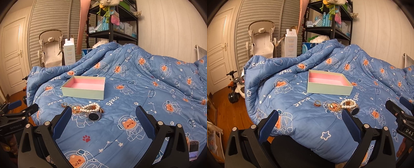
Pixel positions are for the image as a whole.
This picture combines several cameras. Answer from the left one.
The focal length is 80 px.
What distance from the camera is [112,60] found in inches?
21.22

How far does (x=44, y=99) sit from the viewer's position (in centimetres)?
29.3

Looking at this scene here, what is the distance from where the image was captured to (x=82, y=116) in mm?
251

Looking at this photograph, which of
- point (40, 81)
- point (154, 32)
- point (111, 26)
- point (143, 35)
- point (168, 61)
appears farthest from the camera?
point (143, 35)

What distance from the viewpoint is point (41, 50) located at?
102.6 centimetres

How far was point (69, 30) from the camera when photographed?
52.08 inches

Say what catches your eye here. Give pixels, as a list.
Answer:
- pearl bracelet (90,108)

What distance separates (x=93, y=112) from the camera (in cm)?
23.7

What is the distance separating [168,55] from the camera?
36.82 inches

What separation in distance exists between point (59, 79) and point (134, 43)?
4.684ft

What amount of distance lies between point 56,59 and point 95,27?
142.1 centimetres

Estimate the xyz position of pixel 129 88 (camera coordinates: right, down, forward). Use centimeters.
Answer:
(14.6, 2.7, 43.4)

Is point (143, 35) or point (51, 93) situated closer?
point (51, 93)

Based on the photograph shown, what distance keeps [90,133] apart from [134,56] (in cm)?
55.2

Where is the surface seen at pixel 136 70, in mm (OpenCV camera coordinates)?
(245, -91, 544)

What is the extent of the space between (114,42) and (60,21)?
4.418 feet

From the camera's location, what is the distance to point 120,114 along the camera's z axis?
267 mm

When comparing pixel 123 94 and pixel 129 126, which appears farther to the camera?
pixel 123 94
